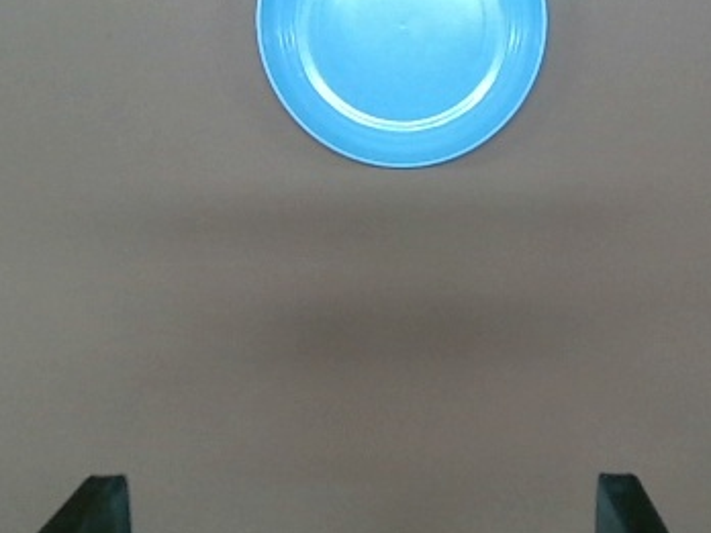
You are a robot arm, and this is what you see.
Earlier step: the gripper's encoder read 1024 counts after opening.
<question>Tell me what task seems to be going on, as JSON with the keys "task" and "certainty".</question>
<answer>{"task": "possibly approaching a plate to pick it up", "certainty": "low"}</answer>
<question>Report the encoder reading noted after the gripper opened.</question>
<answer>1024 counts</answer>
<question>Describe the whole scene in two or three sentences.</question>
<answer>A round, glossy blue plate is partly cut off by the top edge of the view. It rests on a plain grey-brown surface with some soft, dark shading across the middle. Two dark gripper fingertips show in the bottom corners, and nothing is held between them.</answer>
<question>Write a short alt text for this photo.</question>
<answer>A shiny blue plate lies on a plain grey-brown surface, with two dark gripper fingertips at the bottom of the frame.</answer>
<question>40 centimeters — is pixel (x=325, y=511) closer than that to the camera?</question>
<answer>nope</answer>
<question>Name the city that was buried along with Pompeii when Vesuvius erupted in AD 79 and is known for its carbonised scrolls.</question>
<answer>The city was Herculaneum.</answer>
